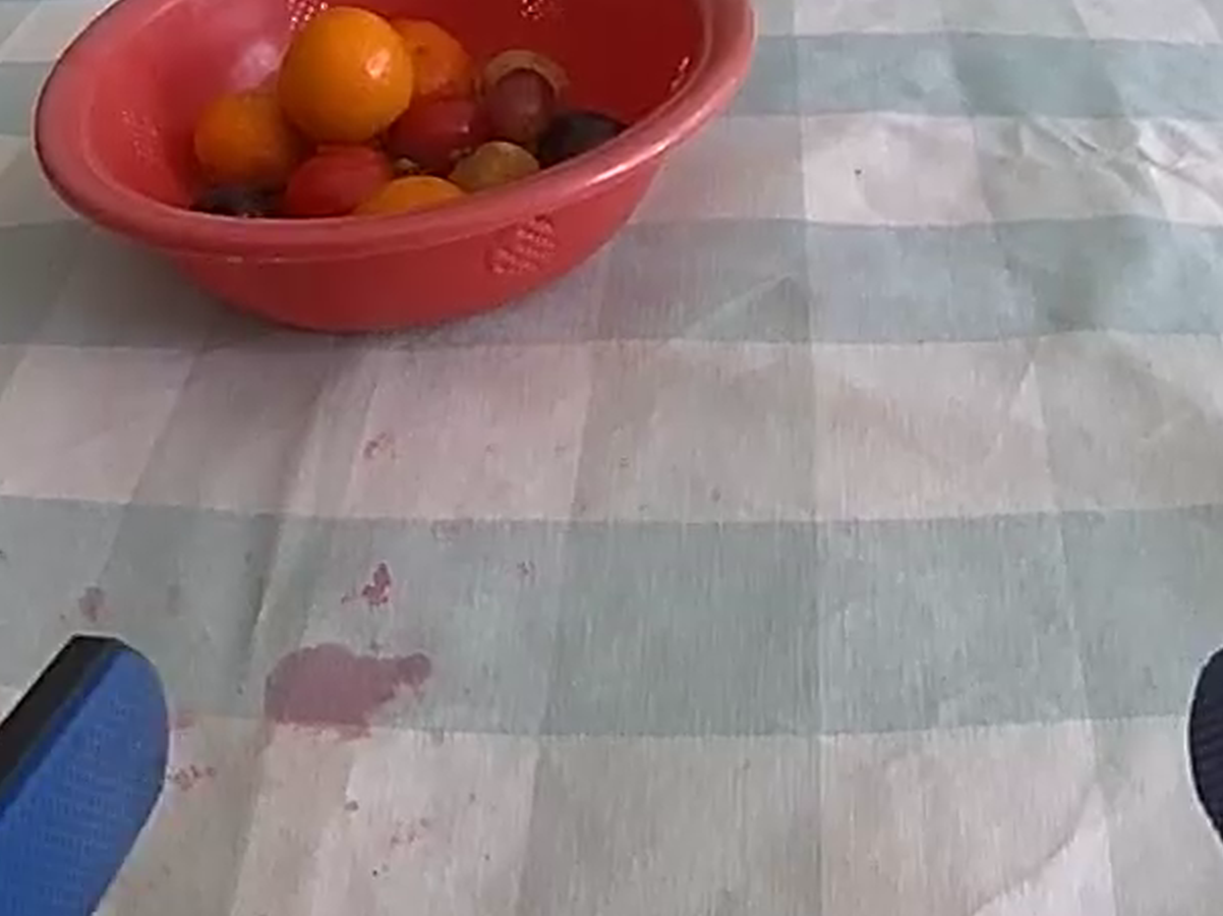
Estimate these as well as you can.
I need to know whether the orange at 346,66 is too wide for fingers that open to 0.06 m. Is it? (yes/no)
No.
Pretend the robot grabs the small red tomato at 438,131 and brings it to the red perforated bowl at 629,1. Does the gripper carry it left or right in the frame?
Right.
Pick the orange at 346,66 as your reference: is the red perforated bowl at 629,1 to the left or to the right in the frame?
Right.
